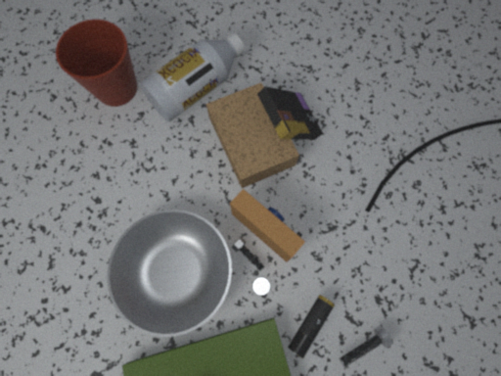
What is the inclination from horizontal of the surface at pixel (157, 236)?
36°
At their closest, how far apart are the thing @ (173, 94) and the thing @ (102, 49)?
13mm
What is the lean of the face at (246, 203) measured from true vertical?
90°
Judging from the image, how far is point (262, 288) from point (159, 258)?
131mm
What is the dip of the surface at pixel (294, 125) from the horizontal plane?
43°
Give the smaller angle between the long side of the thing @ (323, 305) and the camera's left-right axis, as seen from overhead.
56°
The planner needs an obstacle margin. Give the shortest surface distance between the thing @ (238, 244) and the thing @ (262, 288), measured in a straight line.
8mm
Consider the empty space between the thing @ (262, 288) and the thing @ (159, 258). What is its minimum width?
39mm
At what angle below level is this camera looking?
73°
